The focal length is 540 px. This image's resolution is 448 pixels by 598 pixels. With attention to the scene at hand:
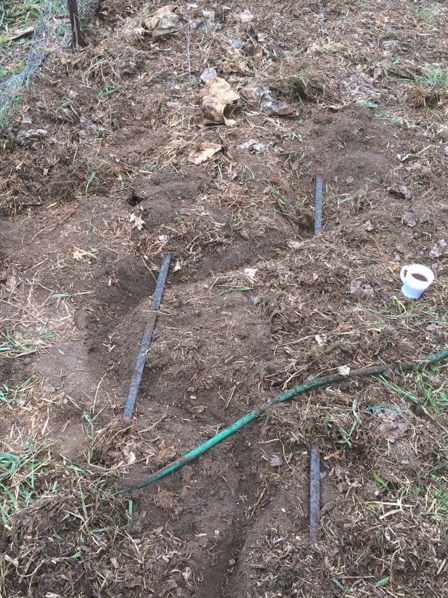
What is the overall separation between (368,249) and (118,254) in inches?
53.5

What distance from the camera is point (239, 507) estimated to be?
7.15ft

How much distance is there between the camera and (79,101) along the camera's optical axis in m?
3.67

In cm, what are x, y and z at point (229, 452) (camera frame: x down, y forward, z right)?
(64, 228, 2)

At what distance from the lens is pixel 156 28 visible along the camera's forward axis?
4277 millimetres

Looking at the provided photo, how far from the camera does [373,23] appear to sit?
459cm

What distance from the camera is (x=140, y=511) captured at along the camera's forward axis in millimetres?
2118

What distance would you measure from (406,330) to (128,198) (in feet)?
5.67

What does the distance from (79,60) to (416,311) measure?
297 cm

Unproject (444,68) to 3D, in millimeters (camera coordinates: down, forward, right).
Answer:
(-1800, 4161, 1729)

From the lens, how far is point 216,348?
251cm

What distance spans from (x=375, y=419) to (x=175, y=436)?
0.85 m

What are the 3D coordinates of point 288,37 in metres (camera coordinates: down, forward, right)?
(-2.13, 4.35, 0.53)

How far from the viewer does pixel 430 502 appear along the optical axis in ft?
6.93

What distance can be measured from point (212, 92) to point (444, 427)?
2611mm

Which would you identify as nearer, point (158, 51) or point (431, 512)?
point (431, 512)

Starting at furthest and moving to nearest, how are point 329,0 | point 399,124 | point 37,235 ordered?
point 329,0
point 399,124
point 37,235

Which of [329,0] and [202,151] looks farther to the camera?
[329,0]

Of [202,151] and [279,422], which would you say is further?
[202,151]

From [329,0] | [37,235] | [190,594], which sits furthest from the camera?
[329,0]

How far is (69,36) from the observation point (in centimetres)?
407

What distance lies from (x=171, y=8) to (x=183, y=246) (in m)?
2.57

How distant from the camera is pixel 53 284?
279 centimetres
